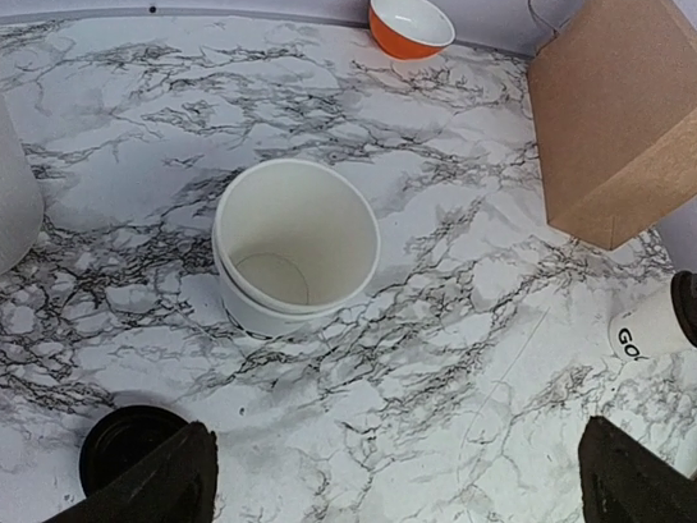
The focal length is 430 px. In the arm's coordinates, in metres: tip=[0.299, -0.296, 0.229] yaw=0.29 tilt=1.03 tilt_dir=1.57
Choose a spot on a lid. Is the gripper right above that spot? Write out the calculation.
Lid: at (131, 432)
Going straight down, the gripper lands at: (263, 447)
Gap right in the image: about -0.093 m
Gap up in the image: about -0.003 m
Image right, in the arm's axes = (cos(yaw), sin(yaw)) = (cos(0.29), sin(0.29)) = (0.958, 0.286)
Image up, in the arm's axes = (-sin(yaw), cos(yaw)) = (-0.286, 0.958)
Move = gap right * image right + gap up * image up = -0.093 * (0.958, 0.286) + (-0.003) * (-0.286, 0.958) = (-0.088, -0.029) m
New position = tip + move = (0.299, -0.296) + (-0.088, -0.029) = (0.211, -0.325) m
Distance to move = sqrt((-0.088)^2 + (-0.029)^2) = 0.093 m
Lined up (within 0.02 m)? 0.093 >= 0.02, so no
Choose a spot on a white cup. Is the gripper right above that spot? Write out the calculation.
White cup: at (296, 234)
Going straight down, the gripper lands at: (263, 447)
Gap right in the image: about 0.001 m
Gap up in the image: about 0.140 m
Image right, in the arm's axes = (cos(yaw), sin(yaw)) = (cos(0.29), sin(0.29)) = (0.958, 0.286)
Image up, in the arm's axes = (-sin(yaw), cos(yaw)) = (-0.286, 0.958)
Move = gap right * image right + gap up * image up = 0.001 * (0.958, 0.286) + 0.140 * (-0.286, 0.958) = (-0.039, 0.134) m
New position = tip + move = (0.299, -0.296) + (-0.039, 0.134) = (0.260, -0.162) m
Distance to move = sqrt((-0.039)^2 + 0.134^2) = 0.140 m
Lined up (within 0.02 m)? 0.140 >= 0.02, so no
